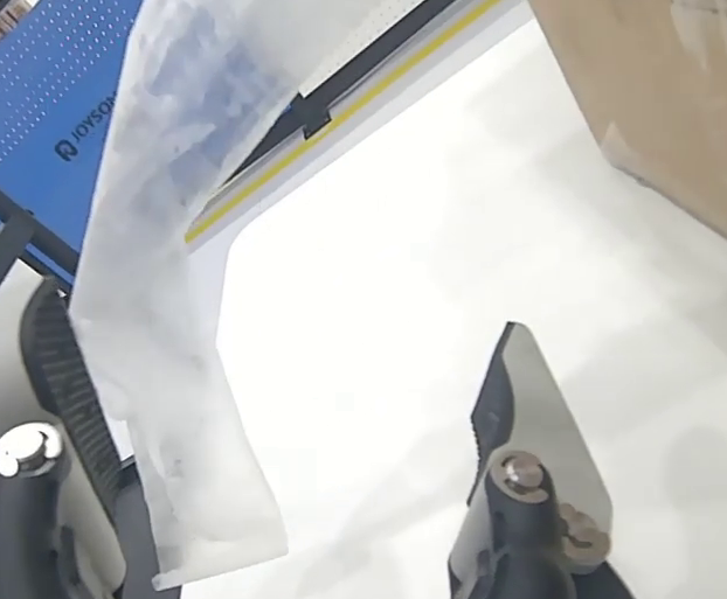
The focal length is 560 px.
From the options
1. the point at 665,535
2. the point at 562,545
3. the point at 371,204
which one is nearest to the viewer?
the point at 562,545

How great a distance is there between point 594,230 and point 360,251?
0.146 meters

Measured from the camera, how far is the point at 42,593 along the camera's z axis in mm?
64

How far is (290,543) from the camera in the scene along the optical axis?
24.6 cm

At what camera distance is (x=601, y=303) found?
24.4cm

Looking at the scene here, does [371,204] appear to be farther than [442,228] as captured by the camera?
Yes

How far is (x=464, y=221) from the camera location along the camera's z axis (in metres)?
0.329

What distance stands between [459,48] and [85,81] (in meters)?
1.426

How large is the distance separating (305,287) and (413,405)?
14.6 cm

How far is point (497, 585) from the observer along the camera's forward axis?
0.078 m

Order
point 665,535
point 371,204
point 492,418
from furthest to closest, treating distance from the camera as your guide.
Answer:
1. point 371,204
2. point 665,535
3. point 492,418

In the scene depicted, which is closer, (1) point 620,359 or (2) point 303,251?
(1) point 620,359

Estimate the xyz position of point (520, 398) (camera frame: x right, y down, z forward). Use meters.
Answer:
(0.030, 0.019, 0.113)

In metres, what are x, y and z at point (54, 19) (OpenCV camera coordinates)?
(-1.156, -1.069, 1.961)

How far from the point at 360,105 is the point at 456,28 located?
43.0cm

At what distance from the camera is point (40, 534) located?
71 millimetres

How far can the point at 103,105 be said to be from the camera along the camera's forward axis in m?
2.165

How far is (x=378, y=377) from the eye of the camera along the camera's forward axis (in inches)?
11.35

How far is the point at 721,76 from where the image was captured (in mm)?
159

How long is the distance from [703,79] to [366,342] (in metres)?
0.188

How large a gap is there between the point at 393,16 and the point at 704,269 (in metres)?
2.249

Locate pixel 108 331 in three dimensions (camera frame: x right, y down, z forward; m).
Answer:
(-0.062, 0.008, 0.129)

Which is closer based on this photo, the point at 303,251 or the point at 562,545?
the point at 562,545
